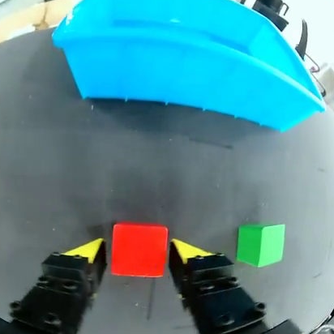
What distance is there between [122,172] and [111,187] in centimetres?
1.4

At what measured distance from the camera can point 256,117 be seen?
0.495 ft

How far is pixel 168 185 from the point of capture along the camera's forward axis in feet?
0.41

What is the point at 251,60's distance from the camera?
0.274ft

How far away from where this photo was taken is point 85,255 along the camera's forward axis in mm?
76

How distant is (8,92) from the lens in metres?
0.11

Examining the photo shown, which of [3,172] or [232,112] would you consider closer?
[3,172]

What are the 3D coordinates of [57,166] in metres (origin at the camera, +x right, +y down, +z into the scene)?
(-0.081, -0.001, 0.109)

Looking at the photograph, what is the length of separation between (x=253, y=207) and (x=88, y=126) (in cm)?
15.6

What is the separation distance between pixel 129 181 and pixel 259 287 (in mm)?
164

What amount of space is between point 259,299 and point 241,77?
20.1cm

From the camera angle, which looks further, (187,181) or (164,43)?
(187,181)

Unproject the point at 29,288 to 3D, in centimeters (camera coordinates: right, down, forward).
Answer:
(-10.6, 9.9, 7.6)

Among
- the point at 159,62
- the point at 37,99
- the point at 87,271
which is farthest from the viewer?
the point at 37,99

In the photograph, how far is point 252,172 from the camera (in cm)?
14.5

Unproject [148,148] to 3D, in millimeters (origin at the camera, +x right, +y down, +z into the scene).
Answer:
(-14, -14, 128)

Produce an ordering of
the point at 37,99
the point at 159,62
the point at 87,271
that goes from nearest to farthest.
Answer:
the point at 87,271, the point at 159,62, the point at 37,99

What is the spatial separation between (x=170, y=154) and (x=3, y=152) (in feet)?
0.49

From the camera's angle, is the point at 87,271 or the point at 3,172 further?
the point at 3,172

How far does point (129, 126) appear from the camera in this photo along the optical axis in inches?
5.08

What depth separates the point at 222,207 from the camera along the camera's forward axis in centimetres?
13.0

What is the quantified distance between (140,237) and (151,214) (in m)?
0.03

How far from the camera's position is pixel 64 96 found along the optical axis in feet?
0.41
